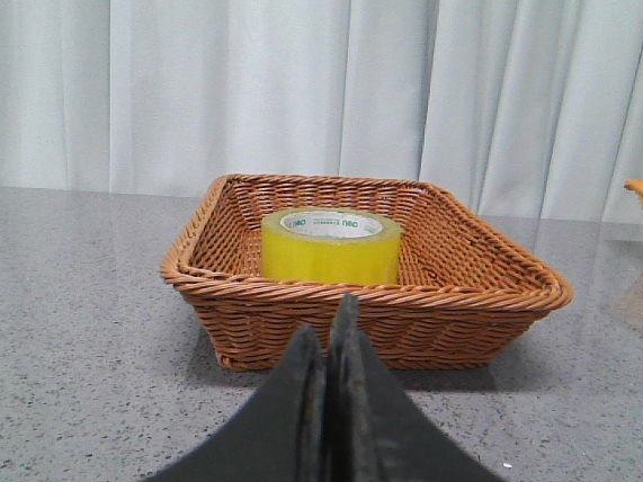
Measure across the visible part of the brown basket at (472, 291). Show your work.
Real size ~ 23.6 cm
Edges: (161, 272), (555, 272)
Apparent size = 555 - 161 = 394 px
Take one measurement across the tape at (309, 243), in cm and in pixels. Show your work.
Real size ~ 10.4 cm
Edges: (261, 241), (399, 248)
Apparent size = sqrt((399 - 261)**2 + (248 - 241)**2) = 138 px
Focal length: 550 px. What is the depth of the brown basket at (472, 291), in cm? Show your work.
Depth = focal length * real size / apparent size = 550 * 23.6 / 394 = 32.9 cm
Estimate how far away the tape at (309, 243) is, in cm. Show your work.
Depth = focal length * real size / apparent size = 550 * 10.4 / 138 = 41.4 cm
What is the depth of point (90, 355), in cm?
34.3
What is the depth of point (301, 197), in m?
0.611
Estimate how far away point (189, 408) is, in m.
0.297
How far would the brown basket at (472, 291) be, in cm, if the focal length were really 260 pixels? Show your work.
Depth = focal length * real size / apparent size = 260 * 23.6 / 394 = 15.6 cm
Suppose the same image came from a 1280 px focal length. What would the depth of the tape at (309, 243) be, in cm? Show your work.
Depth = focal length * real size / apparent size = 1280 * 10.4 / 138 = 96.5 cm
